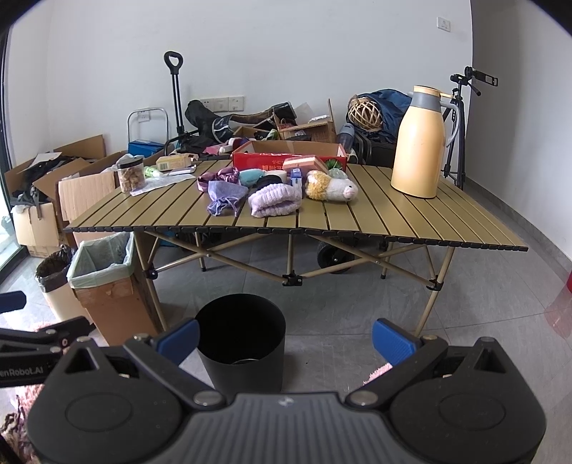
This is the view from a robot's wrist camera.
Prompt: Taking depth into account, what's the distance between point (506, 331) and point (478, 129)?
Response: Measured point to point, point (506, 331) and point (478, 129) are 227.9 centimeters apart.

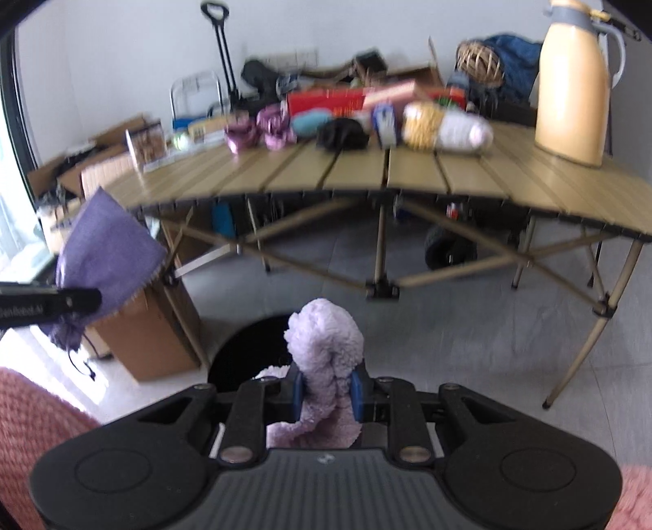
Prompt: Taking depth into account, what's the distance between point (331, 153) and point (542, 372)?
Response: Measured point to point, point (331, 153) and point (542, 372) are 70.6 centimeters apart.

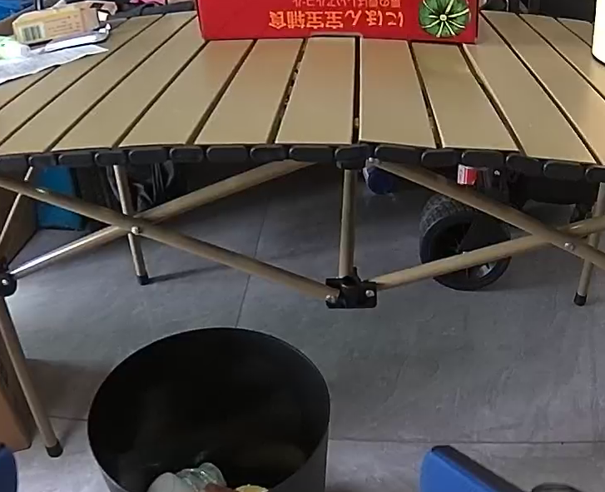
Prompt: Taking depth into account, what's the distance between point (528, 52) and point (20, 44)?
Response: Measured point to point, point (528, 52) and point (20, 44) are 66.2 centimeters apart.

